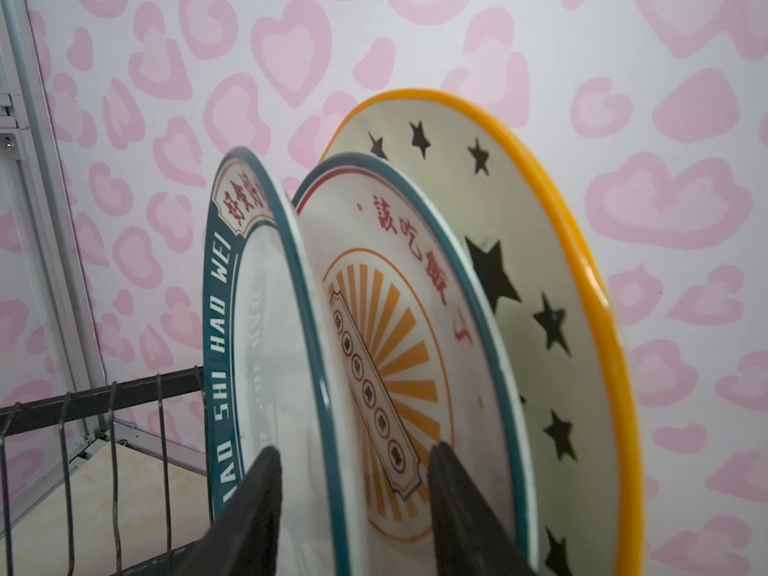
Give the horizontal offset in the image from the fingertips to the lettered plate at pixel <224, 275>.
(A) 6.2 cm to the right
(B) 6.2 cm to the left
(B) 6.2 cm to the left
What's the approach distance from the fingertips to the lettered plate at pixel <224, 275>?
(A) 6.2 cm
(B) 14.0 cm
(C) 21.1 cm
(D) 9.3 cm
(D) 9.3 cm
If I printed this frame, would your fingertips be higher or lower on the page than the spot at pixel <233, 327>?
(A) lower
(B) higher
(A) lower
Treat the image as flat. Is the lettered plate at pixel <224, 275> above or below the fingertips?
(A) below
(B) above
(B) above
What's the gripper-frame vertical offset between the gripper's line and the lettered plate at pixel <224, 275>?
0.5 cm up
